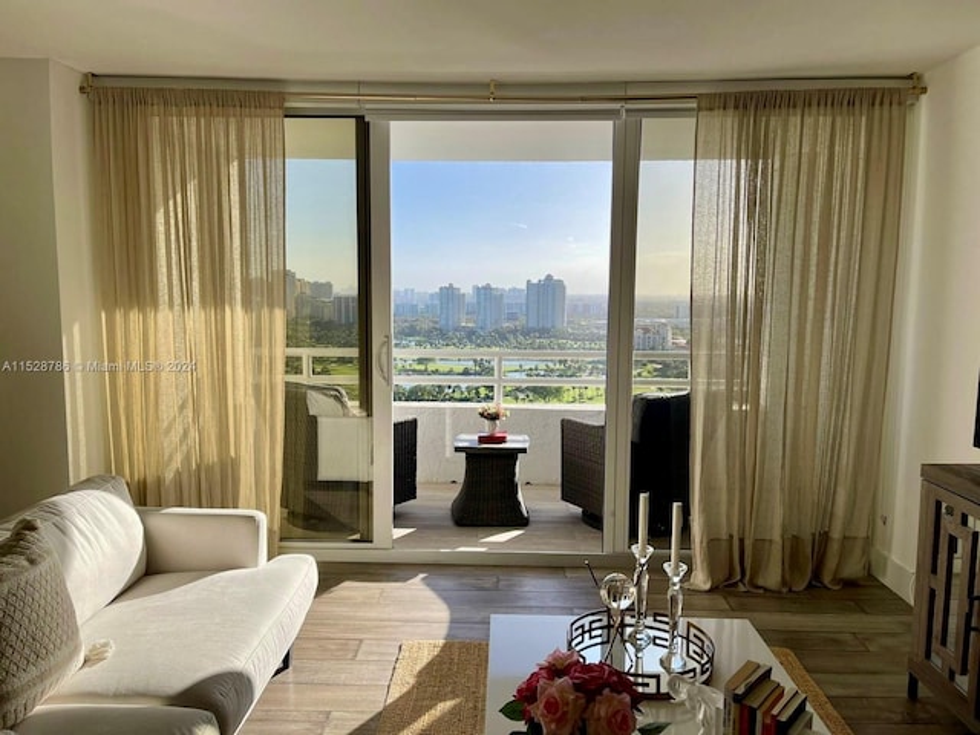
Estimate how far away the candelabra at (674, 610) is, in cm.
228.9
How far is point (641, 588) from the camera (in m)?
2.404
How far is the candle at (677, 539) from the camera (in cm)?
225.4
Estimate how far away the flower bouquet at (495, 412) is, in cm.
507.4
